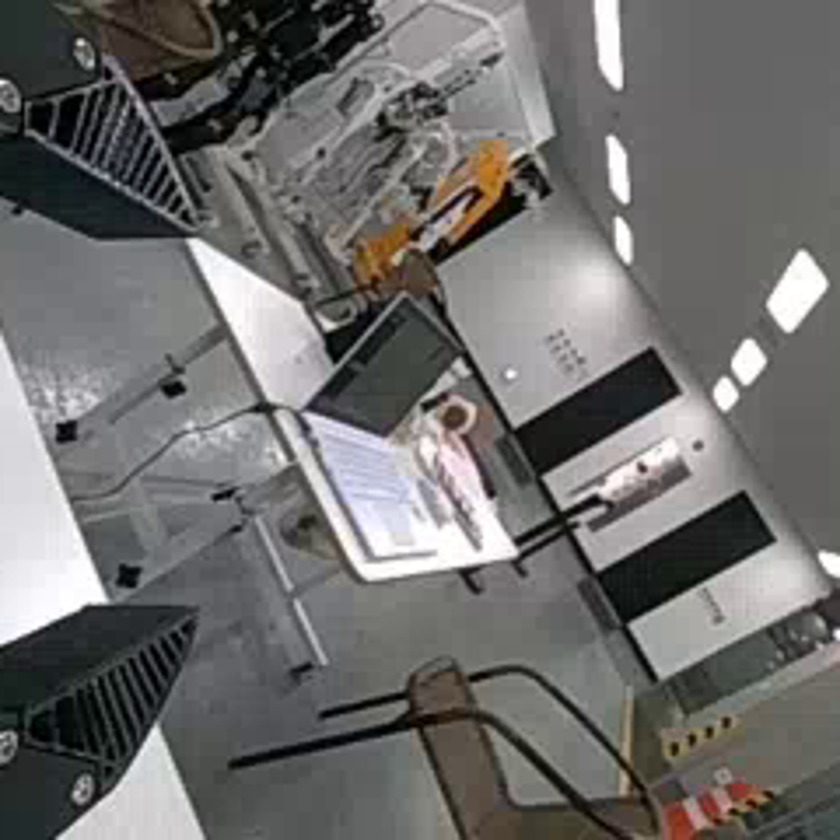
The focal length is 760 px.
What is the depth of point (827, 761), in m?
6.85
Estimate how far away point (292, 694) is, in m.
2.09
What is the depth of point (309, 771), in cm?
195.4
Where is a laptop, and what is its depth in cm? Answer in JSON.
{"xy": [404, 355], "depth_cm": 124.3}
